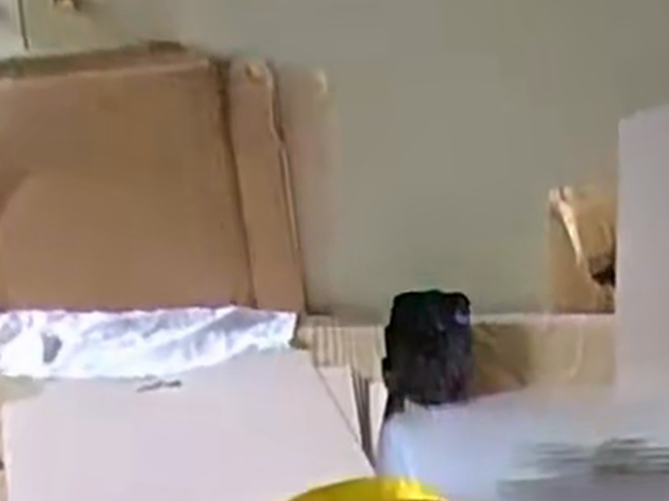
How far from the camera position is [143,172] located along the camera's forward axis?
78.3cm

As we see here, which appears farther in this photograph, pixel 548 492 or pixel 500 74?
pixel 500 74

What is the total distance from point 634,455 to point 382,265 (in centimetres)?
24.2

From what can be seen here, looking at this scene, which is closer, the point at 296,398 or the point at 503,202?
the point at 296,398

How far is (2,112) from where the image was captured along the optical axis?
758 millimetres

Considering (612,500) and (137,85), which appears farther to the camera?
(137,85)

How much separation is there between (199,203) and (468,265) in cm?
19.3

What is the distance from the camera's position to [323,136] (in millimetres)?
772

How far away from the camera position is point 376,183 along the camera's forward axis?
0.79 metres

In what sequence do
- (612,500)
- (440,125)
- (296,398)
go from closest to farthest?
(612,500)
(296,398)
(440,125)

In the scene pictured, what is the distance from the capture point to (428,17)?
2.513 ft

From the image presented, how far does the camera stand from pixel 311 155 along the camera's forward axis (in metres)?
0.78

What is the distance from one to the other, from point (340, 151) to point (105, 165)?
16.1 centimetres

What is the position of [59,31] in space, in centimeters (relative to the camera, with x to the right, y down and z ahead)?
(-17.6, -14.0, 72.9)

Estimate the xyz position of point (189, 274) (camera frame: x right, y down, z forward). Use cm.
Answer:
(-10.4, 1.7, 81.8)

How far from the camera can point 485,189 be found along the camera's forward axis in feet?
2.62

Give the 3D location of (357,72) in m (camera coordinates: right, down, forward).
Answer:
(0.015, -0.118, 0.763)

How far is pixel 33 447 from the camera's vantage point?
0.65 metres

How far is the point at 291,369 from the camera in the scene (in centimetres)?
73.7

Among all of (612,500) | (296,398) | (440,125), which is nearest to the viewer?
(612,500)

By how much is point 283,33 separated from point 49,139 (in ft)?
0.57

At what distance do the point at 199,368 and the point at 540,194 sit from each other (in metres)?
0.26

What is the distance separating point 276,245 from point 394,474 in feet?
0.78
